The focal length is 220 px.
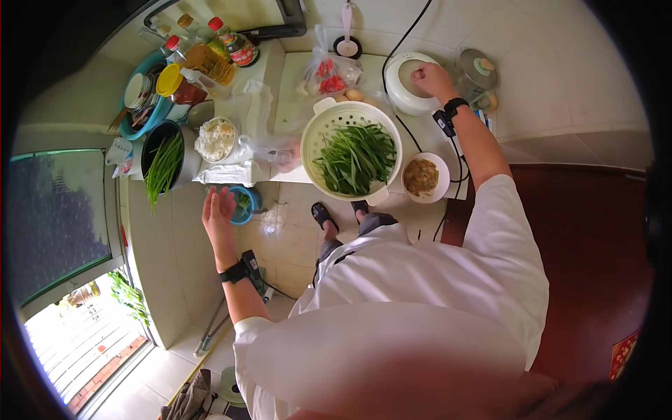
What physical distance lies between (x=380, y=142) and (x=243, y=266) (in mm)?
489

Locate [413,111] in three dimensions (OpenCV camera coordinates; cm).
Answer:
(23.3, -29.5, 53.6)

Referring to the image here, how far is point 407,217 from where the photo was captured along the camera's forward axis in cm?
132.1

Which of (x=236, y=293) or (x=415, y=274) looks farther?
(x=236, y=293)

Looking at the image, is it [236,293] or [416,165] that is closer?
[236,293]

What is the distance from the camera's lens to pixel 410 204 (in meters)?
1.307

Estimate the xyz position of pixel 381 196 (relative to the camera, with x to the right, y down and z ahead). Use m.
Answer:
(0.136, -0.047, 0.579)

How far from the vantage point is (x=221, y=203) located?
471mm

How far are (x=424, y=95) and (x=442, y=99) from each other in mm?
139

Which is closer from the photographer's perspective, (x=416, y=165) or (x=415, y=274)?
(x=415, y=274)

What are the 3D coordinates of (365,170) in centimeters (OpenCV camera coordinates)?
(8.9, -11.5, 56.2)

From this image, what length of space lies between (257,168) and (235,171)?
2.44 inches

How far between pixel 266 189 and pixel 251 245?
0.393 meters

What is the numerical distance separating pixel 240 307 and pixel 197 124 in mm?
514

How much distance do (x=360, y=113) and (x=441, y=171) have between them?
0.299 meters

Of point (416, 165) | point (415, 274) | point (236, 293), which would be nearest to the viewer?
point (415, 274)

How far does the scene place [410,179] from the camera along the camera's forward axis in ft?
1.961

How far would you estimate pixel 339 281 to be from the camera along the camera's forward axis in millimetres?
392

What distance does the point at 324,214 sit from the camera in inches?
50.85

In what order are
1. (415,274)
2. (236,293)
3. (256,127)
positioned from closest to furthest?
(415,274) → (236,293) → (256,127)

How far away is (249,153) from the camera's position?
507 millimetres

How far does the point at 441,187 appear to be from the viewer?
0.570m

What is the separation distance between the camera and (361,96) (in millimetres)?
566
